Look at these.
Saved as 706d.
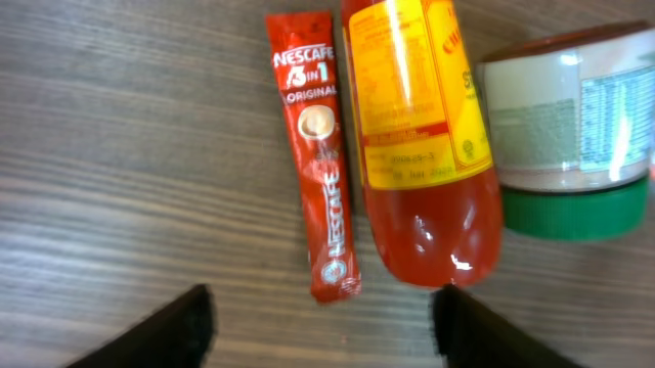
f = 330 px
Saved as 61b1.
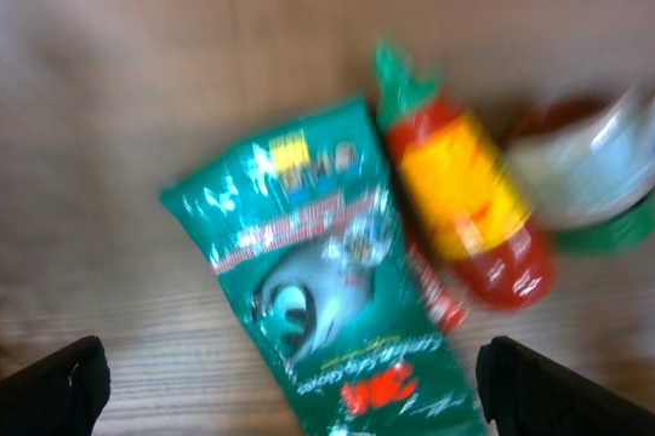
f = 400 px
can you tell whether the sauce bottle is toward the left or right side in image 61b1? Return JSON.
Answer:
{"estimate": "right"}
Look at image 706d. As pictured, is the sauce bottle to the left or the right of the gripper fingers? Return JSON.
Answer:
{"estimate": "right"}
